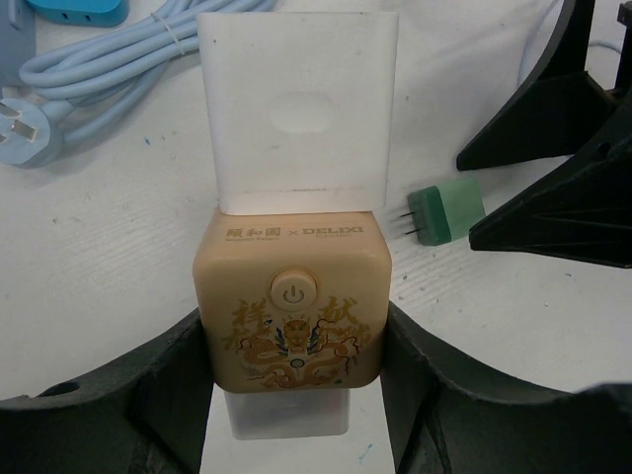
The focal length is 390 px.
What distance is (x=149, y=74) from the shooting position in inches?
9.54

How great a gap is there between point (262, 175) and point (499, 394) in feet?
0.27

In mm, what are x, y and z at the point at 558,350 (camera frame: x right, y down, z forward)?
(192, 89, 310)

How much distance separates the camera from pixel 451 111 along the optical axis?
0.963 ft

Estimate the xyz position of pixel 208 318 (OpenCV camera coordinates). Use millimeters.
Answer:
(-32, 22, 109)

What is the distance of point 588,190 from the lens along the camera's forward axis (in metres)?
0.18

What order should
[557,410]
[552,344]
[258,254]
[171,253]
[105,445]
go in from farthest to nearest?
[552,344]
[171,253]
[258,254]
[105,445]
[557,410]

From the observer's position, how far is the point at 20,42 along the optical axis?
8.99 inches

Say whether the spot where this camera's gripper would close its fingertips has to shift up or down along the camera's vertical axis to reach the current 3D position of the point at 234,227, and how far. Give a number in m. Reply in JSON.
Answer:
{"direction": "up", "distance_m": 0.028}

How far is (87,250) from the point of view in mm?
249

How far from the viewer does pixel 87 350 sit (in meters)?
0.25

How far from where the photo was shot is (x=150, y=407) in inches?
3.14

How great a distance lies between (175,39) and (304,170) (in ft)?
0.59

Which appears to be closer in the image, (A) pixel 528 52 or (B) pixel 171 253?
(B) pixel 171 253

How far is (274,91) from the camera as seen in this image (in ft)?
0.34

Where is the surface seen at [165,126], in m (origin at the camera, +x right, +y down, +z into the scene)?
(-0.106, -0.076, 0.258)

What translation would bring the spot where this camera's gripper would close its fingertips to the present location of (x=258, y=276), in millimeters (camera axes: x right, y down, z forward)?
(-9, -15, -45)

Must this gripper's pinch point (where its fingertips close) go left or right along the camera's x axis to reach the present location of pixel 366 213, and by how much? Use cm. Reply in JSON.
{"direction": "right", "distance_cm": 2.2}

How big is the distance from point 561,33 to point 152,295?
30.3cm

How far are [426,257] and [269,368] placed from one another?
198 millimetres

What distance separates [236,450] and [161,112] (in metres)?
0.24

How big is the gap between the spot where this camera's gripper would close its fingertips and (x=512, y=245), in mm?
132

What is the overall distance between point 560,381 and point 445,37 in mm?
289

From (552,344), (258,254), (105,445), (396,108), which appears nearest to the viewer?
(105,445)

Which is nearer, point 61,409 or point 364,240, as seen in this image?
point 61,409

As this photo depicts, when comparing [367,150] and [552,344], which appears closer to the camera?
[367,150]

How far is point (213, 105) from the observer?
0.10 meters
